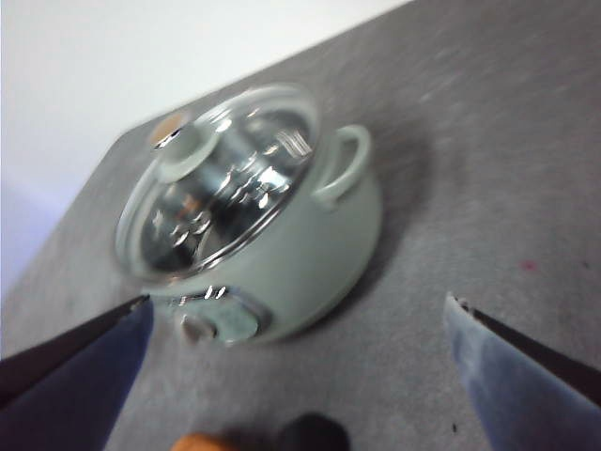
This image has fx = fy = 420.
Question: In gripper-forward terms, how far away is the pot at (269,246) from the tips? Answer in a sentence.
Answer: The approach depth from the fingertips to the pot at (269,246) is about 16.8 cm.

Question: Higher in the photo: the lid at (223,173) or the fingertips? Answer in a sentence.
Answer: In the photo, the lid at (223,173) appears higher than the fingertips.

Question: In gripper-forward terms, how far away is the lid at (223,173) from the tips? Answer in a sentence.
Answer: The approach depth from the fingertips to the lid at (223,173) is about 36.0 cm.

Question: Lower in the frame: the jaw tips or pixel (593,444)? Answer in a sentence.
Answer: Pixel (593,444) is lower in the frame.

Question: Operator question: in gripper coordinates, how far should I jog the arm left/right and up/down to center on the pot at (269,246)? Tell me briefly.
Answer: Shift 2.7 cm left and 5.5 cm down.

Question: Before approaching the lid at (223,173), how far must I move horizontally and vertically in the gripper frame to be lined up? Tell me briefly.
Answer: The gripper should go 9.6 cm left and 4.9 cm down.

